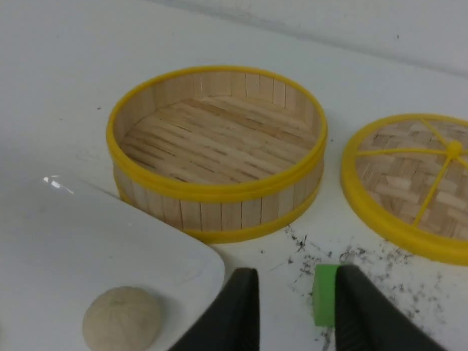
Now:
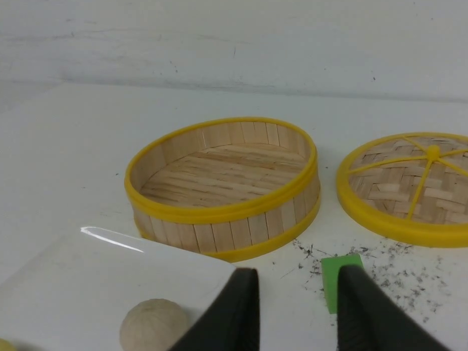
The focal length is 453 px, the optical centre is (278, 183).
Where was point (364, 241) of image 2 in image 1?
[362, 241]
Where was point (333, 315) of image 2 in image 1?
[320, 328]
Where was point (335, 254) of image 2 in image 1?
[330, 252]
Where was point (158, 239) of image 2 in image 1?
[138, 205]
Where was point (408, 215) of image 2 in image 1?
[414, 221]
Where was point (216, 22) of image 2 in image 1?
out of view
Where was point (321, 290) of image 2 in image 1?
[310, 294]
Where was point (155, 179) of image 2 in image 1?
[141, 127]
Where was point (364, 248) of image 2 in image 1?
[361, 250]
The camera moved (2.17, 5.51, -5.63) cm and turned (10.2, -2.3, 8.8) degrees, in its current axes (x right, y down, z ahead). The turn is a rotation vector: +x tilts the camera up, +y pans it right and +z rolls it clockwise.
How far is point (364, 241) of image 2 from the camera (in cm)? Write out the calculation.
In image 1: (362, 241)
Lens distortion: small
Without the rotation = (362, 241) rotated by (-10.2, 2.3, -8.8) degrees = (399, 310)
Shift in y = 310 - 241 = 69 px
Pixels from centre = 310 - 183 = 127 px
Depth = (focal length · move down - pixels from centre · move ahead) / shift = (453 · 5.51 - 127 · (-5.63)) / 69 = (2496.03 - (-715.01)) / 69 = 3211.04 / 69 = 46.5 cm
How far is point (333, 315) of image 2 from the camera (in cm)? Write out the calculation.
In image 1: (320, 328)
Lens distortion: small
Without the rotation = (320, 328) rotated by (-10.2, 2.3, -8.8) degrees = (372, 414)
Shift in y = 414 - 315 = 99 px
Pixels from centre = 414 - 183 = 231 px
Depth = (focal length · move down - pixels from centre · move ahead) / shift = (453 · 5.51 - 231 · (-5.63)) / 99 = (2496.03 - (-1300.53)) / 99 = 3796.56 / 99 = 38.3 cm
